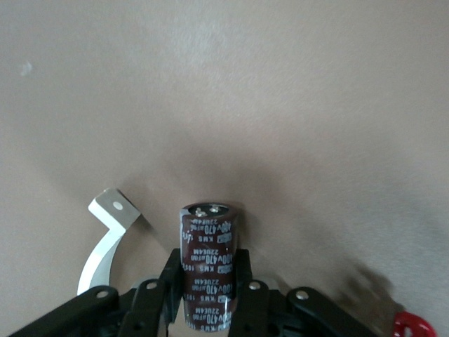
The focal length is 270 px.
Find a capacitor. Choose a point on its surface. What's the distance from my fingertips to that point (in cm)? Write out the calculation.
Where the fingertips would meet: pixel (209, 274), depth ≈ 16.4 cm
Capacitor: pixel (208, 246), depth ≈ 13.2 cm
Forward = object depth - fingertip depth = 13.2 - 16.4 = -3.2 cm
Right of the fingertips ≈ 0.1 cm
Down from the fingertips ≈ -2.6 cm
Total distance = √(forward² + right² + down²) = √((-3.2)² + 0.1² + (-2.6)²) = 4.1 cm
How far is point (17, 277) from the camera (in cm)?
19.7
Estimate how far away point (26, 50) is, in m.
0.166
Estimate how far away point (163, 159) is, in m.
0.163
